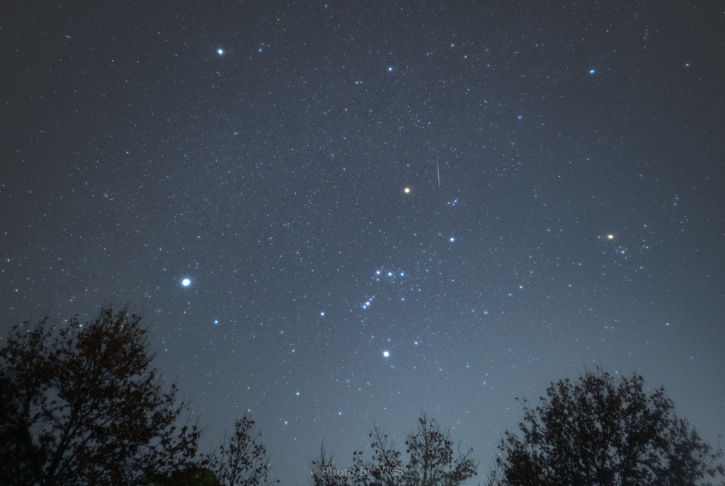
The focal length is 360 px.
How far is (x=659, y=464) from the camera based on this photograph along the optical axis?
1230cm

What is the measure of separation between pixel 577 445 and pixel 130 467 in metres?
14.2

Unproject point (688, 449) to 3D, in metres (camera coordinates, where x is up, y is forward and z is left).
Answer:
(-7.02, 12.38, -11.07)

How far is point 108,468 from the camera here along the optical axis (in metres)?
8.69

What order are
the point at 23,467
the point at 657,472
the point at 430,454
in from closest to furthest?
1. the point at 23,467
2. the point at 657,472
3. the point at 430,454

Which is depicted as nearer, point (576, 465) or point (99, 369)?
point (99, 369)

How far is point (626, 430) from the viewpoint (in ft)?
42.9

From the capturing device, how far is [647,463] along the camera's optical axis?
1234 centimetres

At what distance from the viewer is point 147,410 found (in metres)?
9.53

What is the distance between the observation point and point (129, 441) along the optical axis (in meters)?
9.11

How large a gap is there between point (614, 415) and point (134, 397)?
15789mm

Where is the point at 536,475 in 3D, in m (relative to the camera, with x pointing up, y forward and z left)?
(-8.50, 13.34, -6.36)

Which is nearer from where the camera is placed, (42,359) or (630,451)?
(42,359)

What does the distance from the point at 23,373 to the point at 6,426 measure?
1.32 meters

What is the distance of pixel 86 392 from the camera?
9062 millimetres

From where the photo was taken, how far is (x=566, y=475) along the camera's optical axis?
12.6 meters

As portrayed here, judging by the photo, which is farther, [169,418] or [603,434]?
[603,434]

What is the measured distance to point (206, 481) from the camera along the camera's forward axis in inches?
505

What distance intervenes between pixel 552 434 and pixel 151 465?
13455 millimetres

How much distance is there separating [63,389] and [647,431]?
18118 millimetres

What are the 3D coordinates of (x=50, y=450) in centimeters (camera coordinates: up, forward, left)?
(-491, 859, 735)

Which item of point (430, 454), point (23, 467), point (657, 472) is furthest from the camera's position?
point (430, 454)

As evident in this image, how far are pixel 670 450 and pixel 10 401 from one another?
64.2ft
